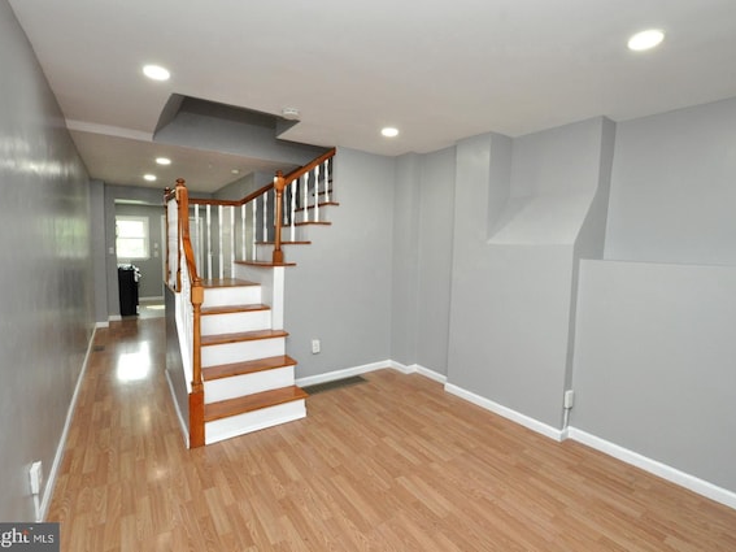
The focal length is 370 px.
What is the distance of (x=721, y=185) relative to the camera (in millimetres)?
2340

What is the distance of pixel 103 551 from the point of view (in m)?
1.79

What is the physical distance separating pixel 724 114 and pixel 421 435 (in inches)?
119

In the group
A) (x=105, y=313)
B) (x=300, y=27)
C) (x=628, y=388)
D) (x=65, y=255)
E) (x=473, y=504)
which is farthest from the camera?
(x=105, y=313)

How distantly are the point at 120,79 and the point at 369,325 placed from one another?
9.90 ft

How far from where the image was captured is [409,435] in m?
2.88

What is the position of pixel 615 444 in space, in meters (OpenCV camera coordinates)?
(1.79, 1.22, 2.61)

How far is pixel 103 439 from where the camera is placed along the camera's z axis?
280 centimetres

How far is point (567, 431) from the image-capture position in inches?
113

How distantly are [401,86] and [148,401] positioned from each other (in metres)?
3.39

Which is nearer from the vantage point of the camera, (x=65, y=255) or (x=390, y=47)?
(x=390, y=47)

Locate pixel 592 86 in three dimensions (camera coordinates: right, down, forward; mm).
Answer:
(1386, -1167, 2237)

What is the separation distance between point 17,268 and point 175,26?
1.32 metres

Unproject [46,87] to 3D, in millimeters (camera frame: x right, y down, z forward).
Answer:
(-2006, -1177, 2441)

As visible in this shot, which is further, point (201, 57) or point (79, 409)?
point (79, 409)

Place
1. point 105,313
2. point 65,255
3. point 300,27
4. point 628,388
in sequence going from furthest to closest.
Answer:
1. point 105,313
2. point 65,255
3. point 628,388
4. point 300,27

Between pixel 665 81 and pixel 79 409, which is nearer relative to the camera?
pixel 665 81

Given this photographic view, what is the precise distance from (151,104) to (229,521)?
9.46ft

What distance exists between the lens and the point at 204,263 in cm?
717

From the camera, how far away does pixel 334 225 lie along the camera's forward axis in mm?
3940

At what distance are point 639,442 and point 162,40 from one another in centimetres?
378

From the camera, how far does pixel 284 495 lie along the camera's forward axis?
220 cm

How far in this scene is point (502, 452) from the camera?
2.65 m
